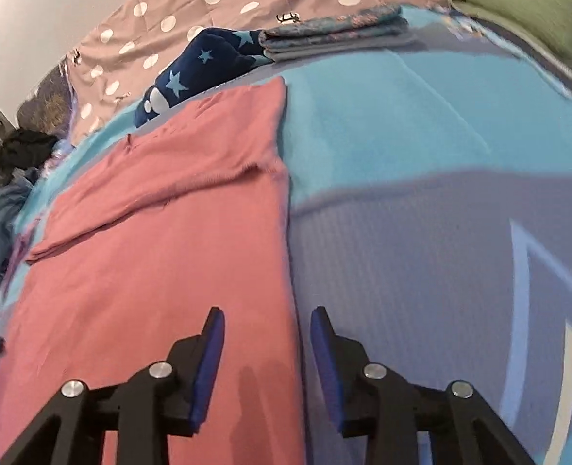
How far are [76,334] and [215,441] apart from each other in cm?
15.9

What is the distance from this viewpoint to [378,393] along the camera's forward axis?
68 mm

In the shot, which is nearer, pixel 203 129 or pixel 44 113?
pixel 203 129

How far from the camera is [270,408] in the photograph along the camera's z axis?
11.4 centimetres

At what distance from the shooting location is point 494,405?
8.5cm

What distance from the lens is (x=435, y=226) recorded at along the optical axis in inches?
5.88

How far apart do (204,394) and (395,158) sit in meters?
0.181

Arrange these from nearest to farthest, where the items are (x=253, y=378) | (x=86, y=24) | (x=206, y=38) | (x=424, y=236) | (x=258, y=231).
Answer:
(x=253, y=378)
(x=424, y=236)
(x=258, y=231)
(x=206, y=38)
(x=86, y=24)

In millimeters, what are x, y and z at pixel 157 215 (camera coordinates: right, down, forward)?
(-110, -15, 238)

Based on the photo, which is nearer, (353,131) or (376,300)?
(376,300)

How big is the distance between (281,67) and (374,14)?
15.9cm

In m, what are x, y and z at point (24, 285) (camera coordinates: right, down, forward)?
(-0.348, 0.070, 0.278)

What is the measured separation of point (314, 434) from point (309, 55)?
0.425m

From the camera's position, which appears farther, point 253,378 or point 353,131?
point 353,131

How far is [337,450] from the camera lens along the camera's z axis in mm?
98

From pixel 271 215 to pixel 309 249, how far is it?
0.033 meters

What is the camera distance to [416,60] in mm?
300

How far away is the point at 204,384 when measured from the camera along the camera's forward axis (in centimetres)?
7.5

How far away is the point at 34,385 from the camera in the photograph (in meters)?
0.168

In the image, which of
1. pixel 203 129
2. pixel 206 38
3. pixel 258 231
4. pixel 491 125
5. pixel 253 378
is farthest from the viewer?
pixel 206 38

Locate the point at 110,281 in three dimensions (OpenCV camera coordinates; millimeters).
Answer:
(-141, 39, 209)

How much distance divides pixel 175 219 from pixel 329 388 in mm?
184

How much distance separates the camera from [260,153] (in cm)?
21.7
